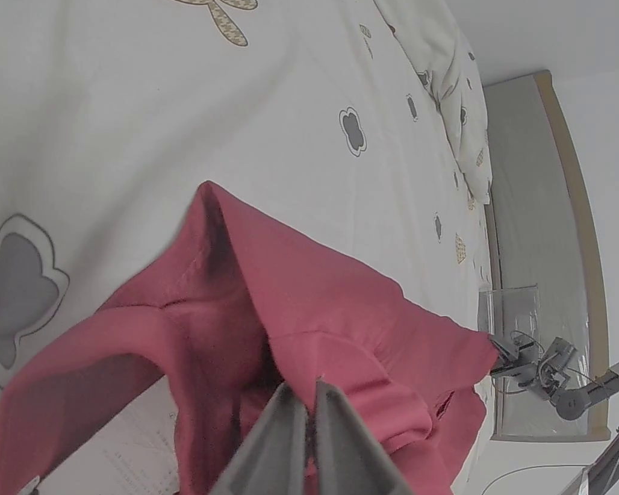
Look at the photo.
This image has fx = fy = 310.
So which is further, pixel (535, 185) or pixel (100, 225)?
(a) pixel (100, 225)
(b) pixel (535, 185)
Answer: (b) pixel (535, 185)
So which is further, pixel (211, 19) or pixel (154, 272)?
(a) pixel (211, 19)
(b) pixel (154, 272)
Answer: (a) pixel (211, 19)
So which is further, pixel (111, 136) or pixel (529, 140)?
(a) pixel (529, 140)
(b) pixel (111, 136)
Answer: (a) pixel (529, 140)
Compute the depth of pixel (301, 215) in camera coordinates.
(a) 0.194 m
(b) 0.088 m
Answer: (a) 0.194 m
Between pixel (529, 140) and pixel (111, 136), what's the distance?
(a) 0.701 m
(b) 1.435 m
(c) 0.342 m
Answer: (b) 1.435 m
